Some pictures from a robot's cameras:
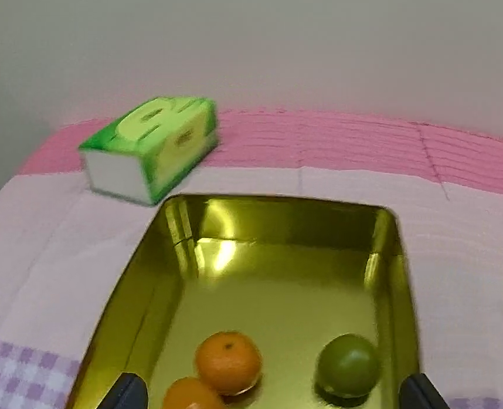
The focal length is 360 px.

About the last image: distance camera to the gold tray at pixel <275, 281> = 26 centimetres
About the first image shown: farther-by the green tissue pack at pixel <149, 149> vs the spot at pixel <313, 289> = 7 centimetres
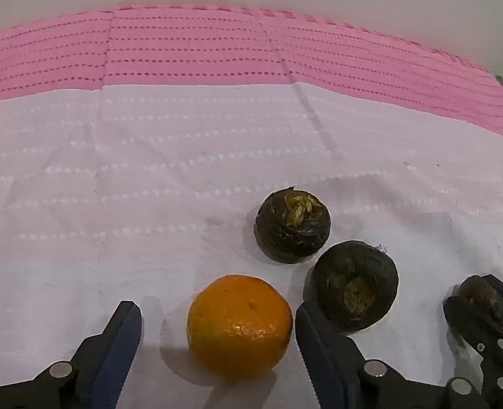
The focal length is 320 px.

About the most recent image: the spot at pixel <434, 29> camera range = 36 centimetres
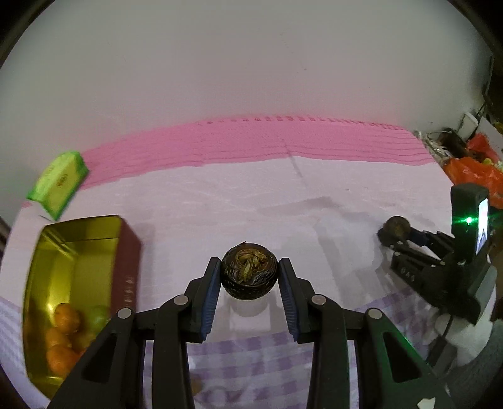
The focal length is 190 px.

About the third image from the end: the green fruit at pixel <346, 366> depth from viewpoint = 17 centimetres
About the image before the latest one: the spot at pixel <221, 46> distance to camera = 25 centimetres
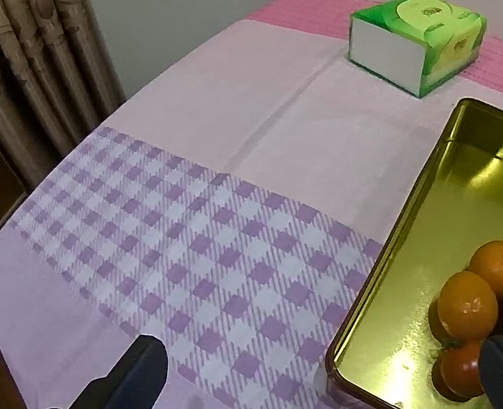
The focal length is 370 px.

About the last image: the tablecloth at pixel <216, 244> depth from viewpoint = 25 centimetres
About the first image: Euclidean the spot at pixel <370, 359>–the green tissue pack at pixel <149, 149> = 26 centimetres
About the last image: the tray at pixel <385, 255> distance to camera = 18 centimetres
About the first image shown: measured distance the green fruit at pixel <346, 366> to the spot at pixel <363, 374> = 1 centimetre
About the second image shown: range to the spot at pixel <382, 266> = 13 centimetres
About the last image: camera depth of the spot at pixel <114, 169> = 32 centimetres
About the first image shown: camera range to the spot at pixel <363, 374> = 17 centimetres
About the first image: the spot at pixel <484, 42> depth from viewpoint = 38 centimetres
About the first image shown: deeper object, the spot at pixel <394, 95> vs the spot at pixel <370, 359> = The spot at pixel <394, 95>
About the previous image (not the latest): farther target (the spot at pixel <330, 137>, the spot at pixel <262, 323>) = The spot at pixel <330, 137>
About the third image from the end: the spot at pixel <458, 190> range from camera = 22 centimetres
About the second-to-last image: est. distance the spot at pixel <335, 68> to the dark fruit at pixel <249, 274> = 45 centimetres
